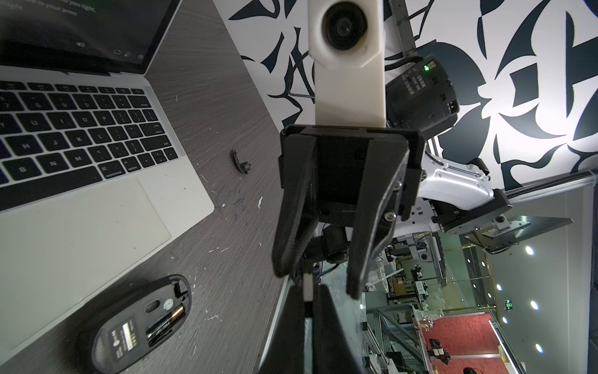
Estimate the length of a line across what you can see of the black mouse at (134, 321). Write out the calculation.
True span ≈ 5.7 cm
Edges: (120, 300), (153, 350)
Span in pixels = √((153 − 120)² + (350 − 300)²) = 60 px
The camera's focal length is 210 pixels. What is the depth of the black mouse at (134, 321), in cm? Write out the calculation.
Distance = focal length × true span / span in pixels = 210 × 5.7 / 60 = 19.9 cm
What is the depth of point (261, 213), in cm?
47.7
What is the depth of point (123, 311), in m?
0.19
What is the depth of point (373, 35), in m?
0.10
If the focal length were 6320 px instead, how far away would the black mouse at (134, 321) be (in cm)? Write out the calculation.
Distance = focal length × true span / span in pixels = 6320 × 5.7 / 60 = 600.4 cm
